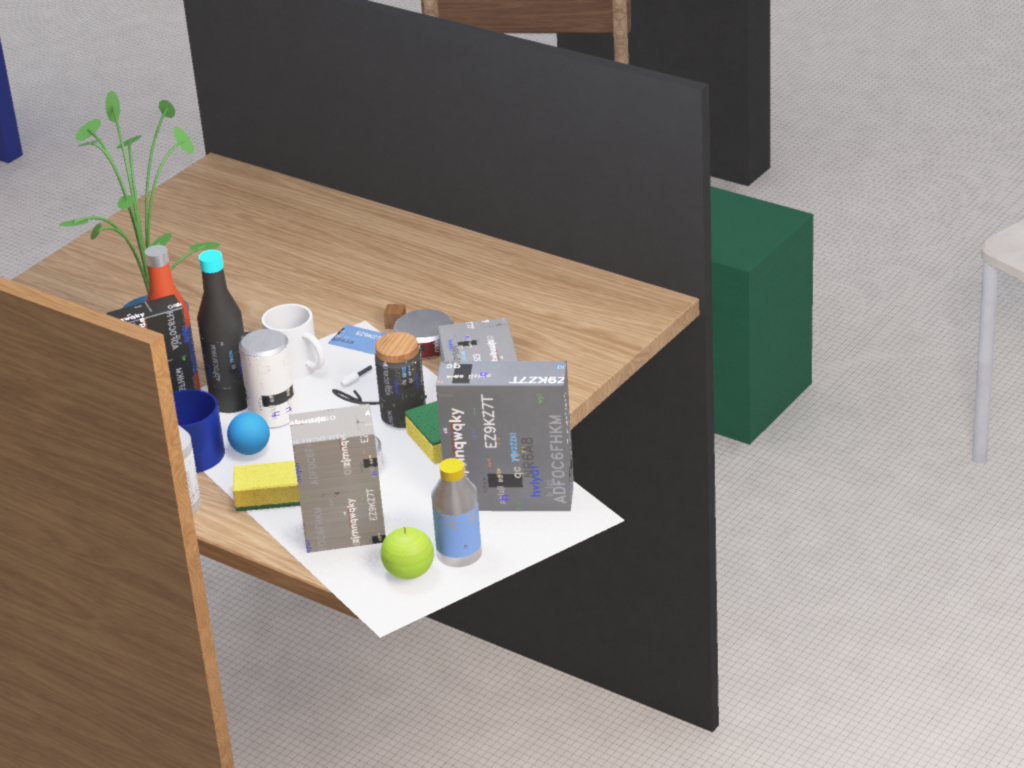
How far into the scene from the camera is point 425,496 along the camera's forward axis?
308.8 centimetres

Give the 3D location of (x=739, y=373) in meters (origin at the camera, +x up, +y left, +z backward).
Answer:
(0.020, -0.424, -4.482)

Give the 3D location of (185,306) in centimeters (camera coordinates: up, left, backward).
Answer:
(10.4, 43.9, -323.8)

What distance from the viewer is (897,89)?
5.75 metres

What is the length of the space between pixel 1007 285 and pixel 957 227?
256 millimetres

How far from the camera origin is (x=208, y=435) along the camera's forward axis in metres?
3.14

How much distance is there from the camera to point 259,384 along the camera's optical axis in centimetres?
319.5

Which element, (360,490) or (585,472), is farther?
(585,472)

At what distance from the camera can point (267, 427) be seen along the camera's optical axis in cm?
317.3

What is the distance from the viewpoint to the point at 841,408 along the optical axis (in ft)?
15.24

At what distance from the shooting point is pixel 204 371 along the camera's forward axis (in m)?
3.37

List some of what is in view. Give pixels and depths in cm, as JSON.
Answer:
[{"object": "ball", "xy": [248, 433], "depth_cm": 315.2}, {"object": "can", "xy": [268, 376], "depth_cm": 318.8}]

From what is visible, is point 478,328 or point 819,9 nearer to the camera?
point 478,328

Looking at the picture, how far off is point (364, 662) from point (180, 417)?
100.5 cm

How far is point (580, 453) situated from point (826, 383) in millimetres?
1097

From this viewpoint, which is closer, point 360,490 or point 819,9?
point 360,490

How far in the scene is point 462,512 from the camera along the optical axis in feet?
9.57

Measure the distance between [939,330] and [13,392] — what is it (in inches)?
103.83
